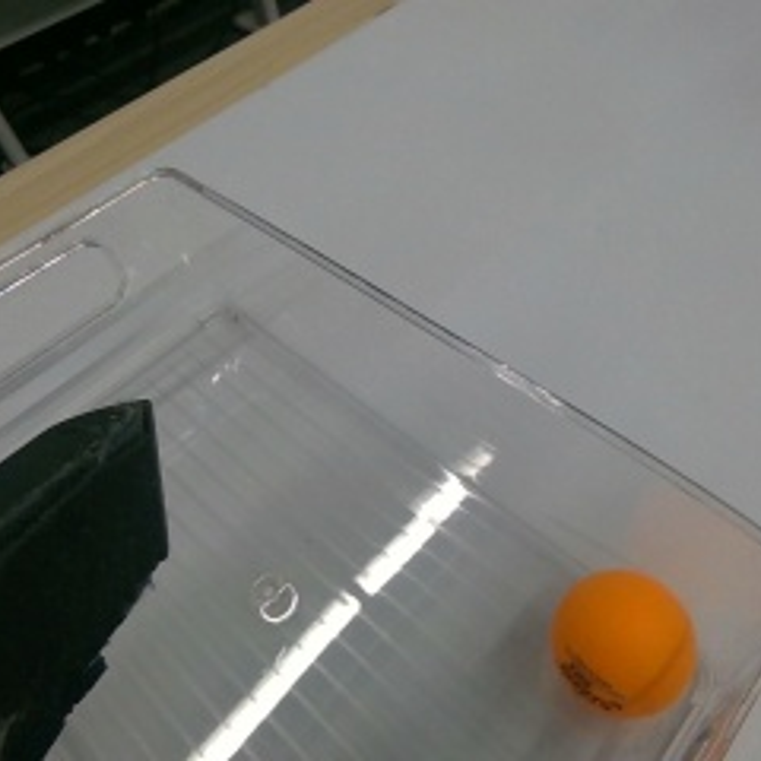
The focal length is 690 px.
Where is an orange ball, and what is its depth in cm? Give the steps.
Position in the image: (623, 629)
Endpoints: (624, 572), (624, 715)
Size in pixels = 715 - 572 = 143 px
True size ~ 3.7 cm
Distance = focal length * true size / size in pixels = 690 * 3.7 / 143 = 17.9 cm
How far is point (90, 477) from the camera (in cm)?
7.1
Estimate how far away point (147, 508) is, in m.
0.081
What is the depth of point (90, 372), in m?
0.306
